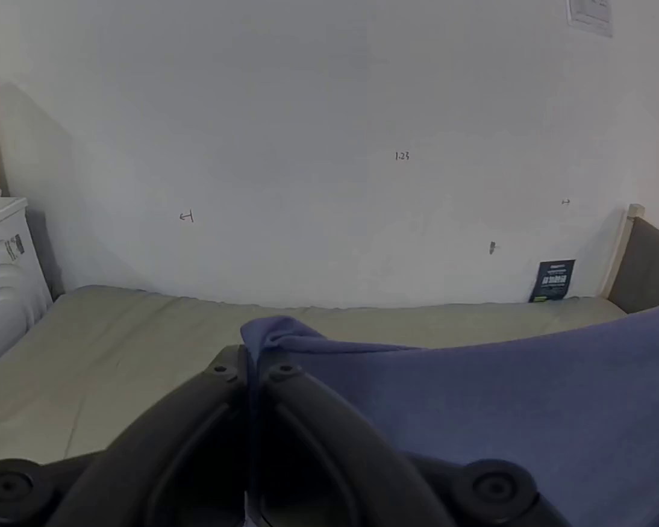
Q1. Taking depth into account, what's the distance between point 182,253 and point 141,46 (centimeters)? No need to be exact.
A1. 68 centimeters.

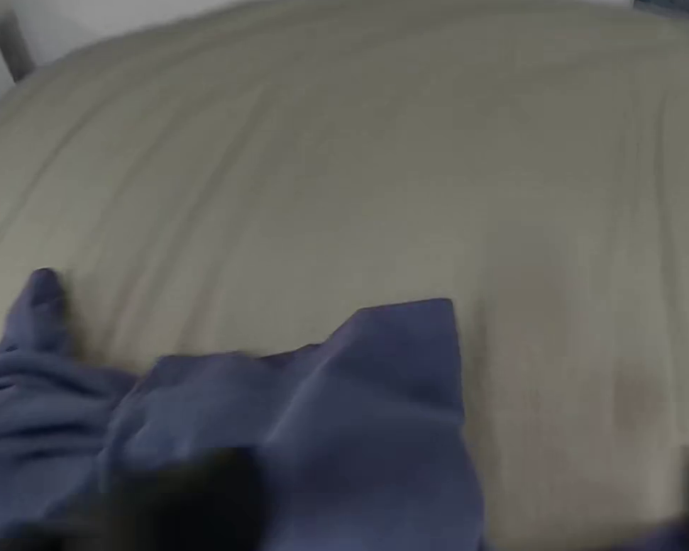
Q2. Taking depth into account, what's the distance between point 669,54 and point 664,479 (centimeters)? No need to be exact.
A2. 44 centimeters.

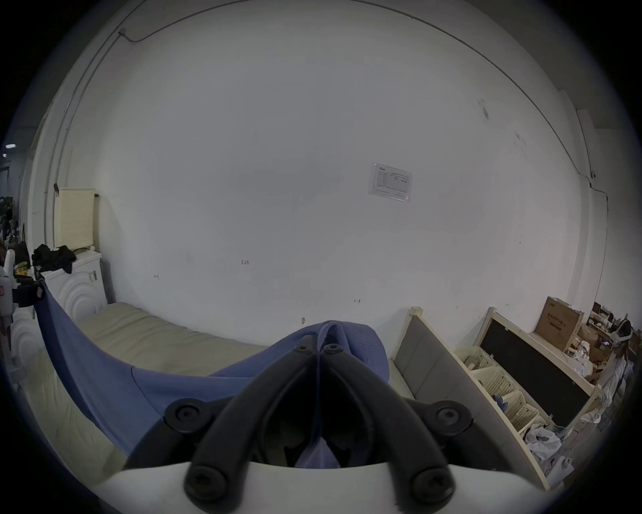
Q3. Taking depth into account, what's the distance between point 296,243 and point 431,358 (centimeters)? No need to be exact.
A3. 84 centimeters.

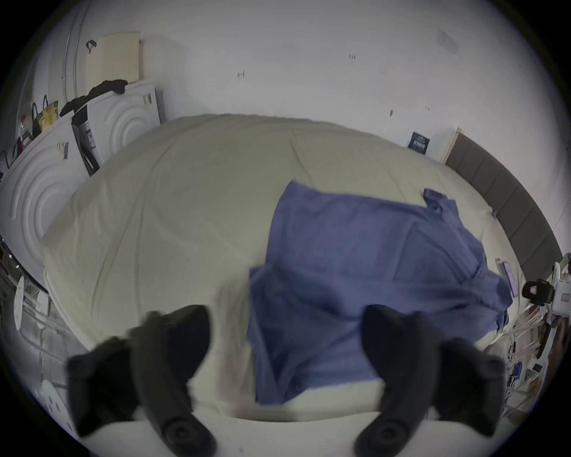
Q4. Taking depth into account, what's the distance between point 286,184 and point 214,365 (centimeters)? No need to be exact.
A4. 34 centimeters.

